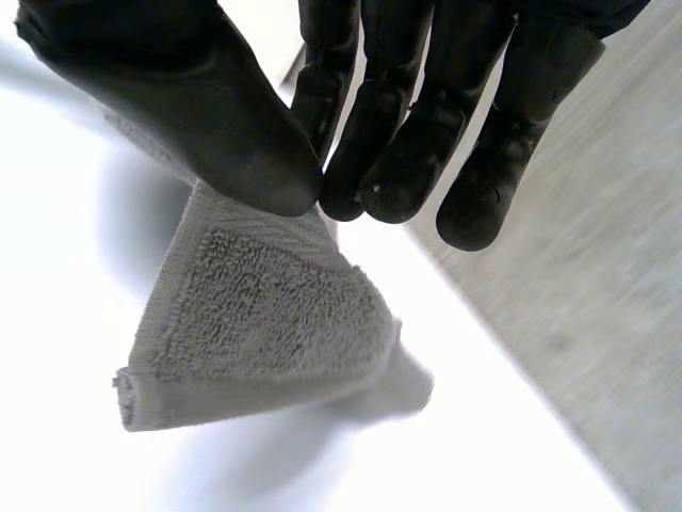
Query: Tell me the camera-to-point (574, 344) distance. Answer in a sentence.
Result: Measured from the camera, point (574, 344) is 56.1 centimeters away.
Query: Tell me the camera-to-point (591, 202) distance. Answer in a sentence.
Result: Measured from the camera, point (591, 202) is 55.0 centimeters away.
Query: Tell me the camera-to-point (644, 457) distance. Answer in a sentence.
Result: Measured from the camera, point (644, 457) is 50.7 centimeters away.
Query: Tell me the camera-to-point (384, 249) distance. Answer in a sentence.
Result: Measured from the camera, point (384, 249) is 65.1 centimeters away.
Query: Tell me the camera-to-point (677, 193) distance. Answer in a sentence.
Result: Measured from the camera, point (677, 193) is 48.9 centimeters away.
